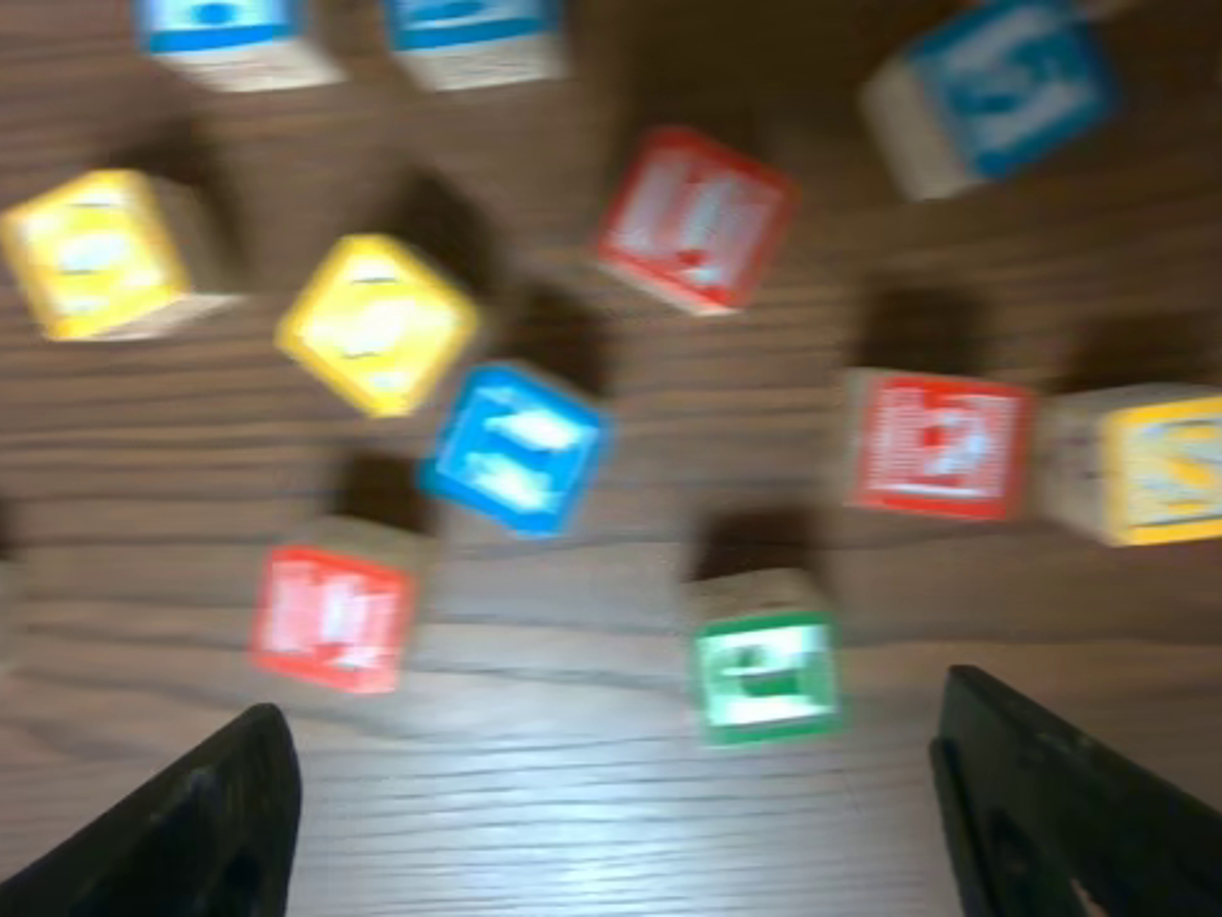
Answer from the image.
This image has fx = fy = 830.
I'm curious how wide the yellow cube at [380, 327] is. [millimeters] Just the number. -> 34
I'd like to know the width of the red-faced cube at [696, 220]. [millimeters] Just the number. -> 33
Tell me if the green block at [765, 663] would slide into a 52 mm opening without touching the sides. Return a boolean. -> True
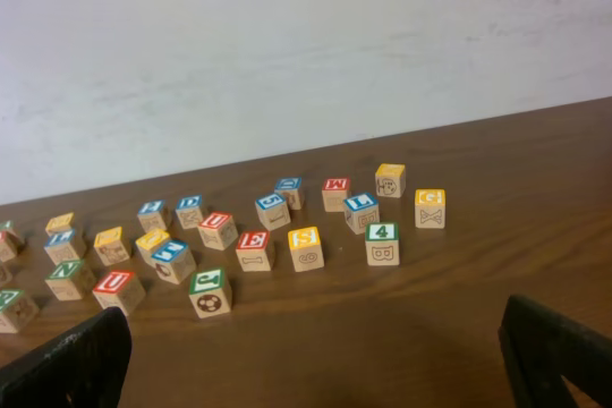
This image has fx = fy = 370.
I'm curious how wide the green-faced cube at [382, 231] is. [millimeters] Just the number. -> 29
